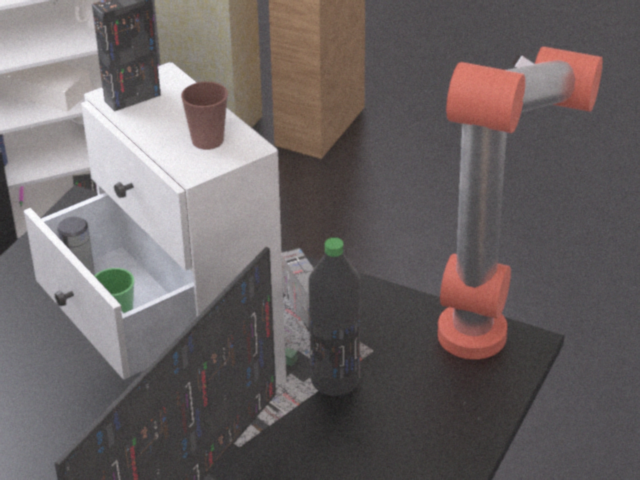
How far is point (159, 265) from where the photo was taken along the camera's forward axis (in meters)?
2.512

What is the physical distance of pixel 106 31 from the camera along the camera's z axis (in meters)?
2.290

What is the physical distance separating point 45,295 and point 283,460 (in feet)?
2.077

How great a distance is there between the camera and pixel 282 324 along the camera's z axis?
8.275 ft

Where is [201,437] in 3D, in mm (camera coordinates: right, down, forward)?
(-183, 306, 2254)

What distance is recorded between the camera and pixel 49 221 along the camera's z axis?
2498mm

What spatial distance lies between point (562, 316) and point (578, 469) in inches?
22.70

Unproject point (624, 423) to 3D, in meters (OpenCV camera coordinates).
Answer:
(0.793, 0.478, 3.795)

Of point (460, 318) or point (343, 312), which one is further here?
point (460, 318)

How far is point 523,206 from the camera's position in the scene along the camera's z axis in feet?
14.819

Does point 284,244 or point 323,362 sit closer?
point 323,362

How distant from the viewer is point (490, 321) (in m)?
2.635

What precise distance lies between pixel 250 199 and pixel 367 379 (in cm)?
47.2

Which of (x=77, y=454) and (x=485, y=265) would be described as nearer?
(x=77, y=454)

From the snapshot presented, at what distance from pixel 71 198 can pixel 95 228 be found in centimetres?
48.4

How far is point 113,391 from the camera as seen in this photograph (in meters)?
2.591

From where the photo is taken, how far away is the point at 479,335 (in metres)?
2.640
